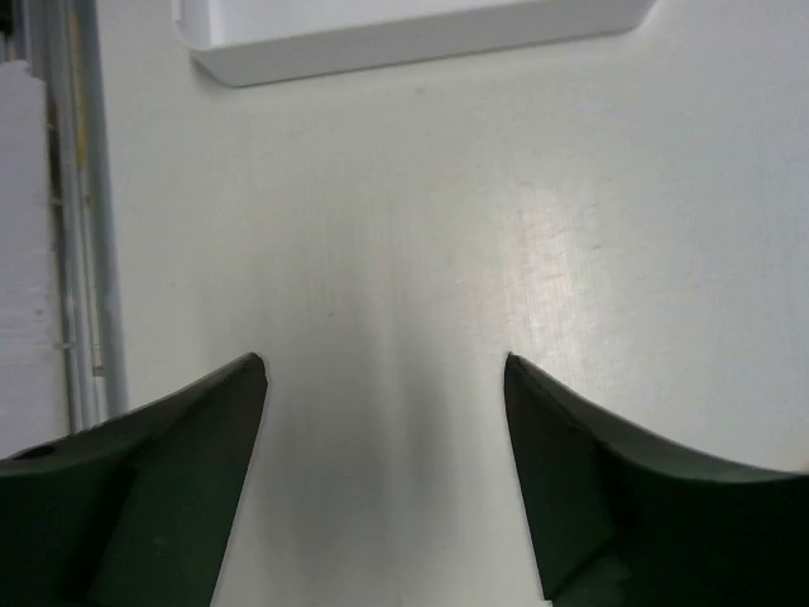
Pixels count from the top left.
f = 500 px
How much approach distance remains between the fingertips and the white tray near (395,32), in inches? 8.0 in ahead.
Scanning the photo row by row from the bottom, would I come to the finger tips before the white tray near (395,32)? Yes.
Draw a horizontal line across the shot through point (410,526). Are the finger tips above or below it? The finger tips appear above point (410,526) in the shot.
